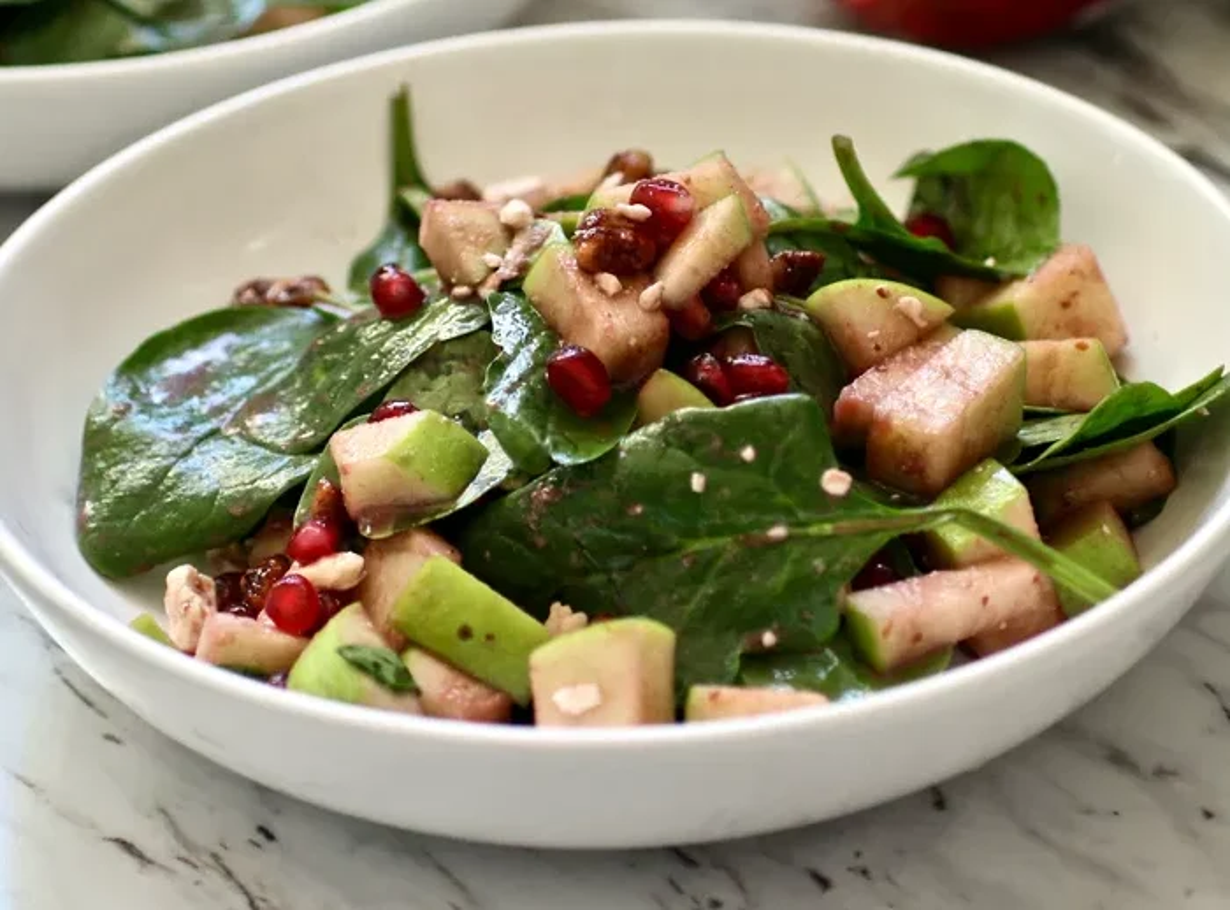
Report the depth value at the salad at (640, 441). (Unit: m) 0.269 metres
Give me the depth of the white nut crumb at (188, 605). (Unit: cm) 27.7 centimetres
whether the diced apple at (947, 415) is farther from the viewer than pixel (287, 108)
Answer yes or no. No
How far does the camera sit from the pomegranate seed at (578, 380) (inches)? 10.9 inches
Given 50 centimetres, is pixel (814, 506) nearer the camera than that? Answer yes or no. Yes
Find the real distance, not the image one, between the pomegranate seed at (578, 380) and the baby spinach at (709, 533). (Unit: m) 0.028 metres
